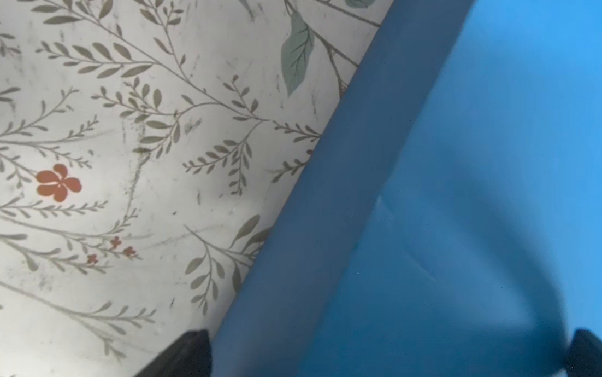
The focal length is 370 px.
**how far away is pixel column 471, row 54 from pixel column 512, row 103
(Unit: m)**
About 0.017 m.

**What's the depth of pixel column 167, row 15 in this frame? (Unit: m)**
About 0.179 m.

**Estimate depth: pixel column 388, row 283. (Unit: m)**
About 0.082 m.

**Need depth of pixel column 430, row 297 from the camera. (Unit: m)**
About 0.083 m.

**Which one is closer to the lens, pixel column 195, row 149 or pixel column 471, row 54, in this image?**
Pixel column 471, row 54.

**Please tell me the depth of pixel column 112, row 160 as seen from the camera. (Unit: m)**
About 0.182 m.

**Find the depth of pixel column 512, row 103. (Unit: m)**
About 0.082 m.

